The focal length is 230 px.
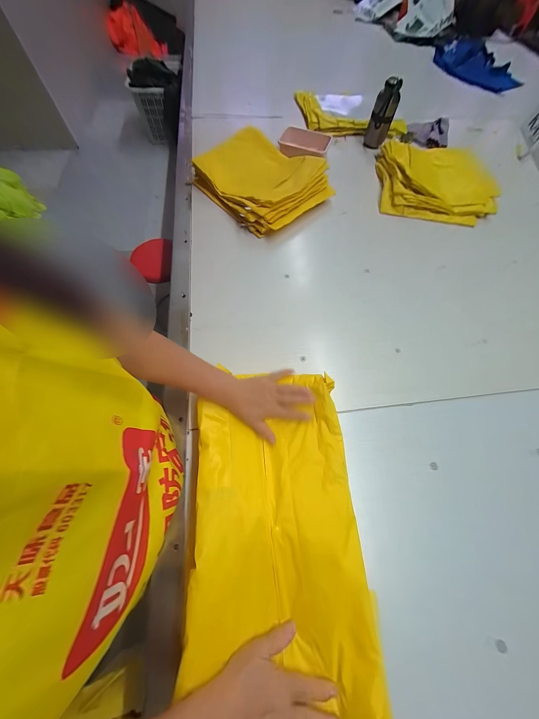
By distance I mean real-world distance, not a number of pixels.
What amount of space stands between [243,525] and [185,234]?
2.296ft

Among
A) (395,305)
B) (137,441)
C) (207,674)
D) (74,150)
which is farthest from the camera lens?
(74,150)

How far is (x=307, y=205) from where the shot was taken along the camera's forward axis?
0.692 metres

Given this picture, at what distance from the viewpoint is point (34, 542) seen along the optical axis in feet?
0.485

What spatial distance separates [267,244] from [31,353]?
60.0 cm

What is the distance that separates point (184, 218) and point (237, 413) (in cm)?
60.8

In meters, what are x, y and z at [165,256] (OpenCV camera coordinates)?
(-0.476, -0.473, 1.078)

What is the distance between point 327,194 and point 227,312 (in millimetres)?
498

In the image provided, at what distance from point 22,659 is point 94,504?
0.246ft

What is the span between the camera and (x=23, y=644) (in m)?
0.135

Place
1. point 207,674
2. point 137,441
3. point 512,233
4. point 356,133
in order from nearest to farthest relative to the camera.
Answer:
point 137,441 → point 207,674 → point 512,233 → point 356,133

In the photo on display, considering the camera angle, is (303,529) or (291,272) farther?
(291,272)

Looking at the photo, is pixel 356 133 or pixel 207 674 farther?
pixel 356 133

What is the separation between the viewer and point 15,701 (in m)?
0.129

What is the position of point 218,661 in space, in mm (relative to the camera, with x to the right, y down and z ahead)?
(-63, 375, 290)

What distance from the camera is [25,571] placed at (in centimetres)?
14.3

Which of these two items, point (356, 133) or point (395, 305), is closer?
point (395, 305)

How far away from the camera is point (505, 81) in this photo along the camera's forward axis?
140.5 cm

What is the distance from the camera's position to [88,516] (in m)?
0.173

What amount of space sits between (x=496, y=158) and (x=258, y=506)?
161.4cm

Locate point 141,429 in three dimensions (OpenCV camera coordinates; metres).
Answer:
(-0.132, 0.072, 0.241)

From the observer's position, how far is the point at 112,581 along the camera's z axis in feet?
0.629

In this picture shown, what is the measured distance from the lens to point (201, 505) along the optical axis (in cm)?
33.6
